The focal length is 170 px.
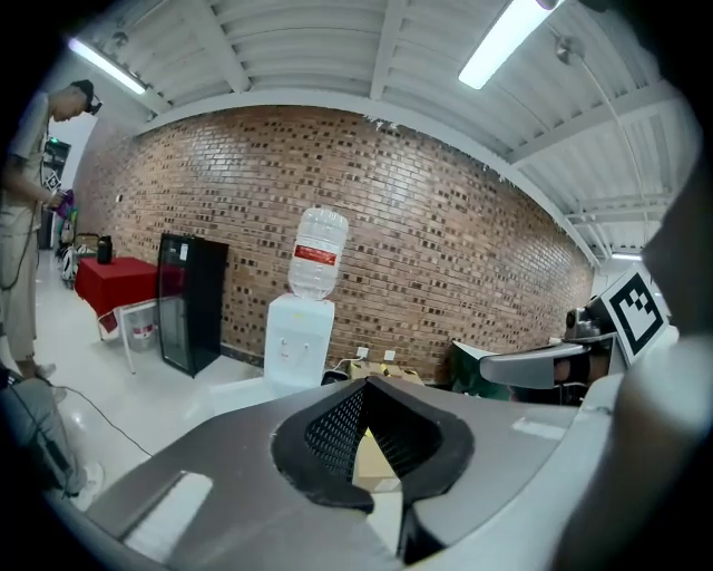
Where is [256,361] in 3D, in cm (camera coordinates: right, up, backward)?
(-90.7, -66.5, -129.3)

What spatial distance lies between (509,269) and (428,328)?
3.573ft

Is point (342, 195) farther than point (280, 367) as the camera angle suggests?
Yes

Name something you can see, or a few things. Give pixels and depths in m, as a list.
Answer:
- dispenser (295, 341): 0.708 m

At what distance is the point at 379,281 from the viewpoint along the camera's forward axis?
4.230ft

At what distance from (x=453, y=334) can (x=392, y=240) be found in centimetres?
103.3

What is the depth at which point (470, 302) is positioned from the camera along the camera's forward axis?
1.393 metres

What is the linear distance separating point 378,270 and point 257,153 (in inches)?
55.44

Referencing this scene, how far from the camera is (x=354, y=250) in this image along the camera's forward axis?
4.067 feet

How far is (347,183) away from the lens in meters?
1.156

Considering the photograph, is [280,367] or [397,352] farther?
[397,352]

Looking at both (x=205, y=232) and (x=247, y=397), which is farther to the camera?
(x=205, y=232)

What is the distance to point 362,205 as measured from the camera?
119.2 centimetres

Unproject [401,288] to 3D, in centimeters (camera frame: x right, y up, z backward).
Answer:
(34.1, -0.8, -131.3)

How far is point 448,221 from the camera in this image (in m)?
1.260

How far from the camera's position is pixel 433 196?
122.0 centimetres

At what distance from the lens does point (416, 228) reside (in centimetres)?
124.9

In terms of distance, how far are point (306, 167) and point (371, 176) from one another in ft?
1.662
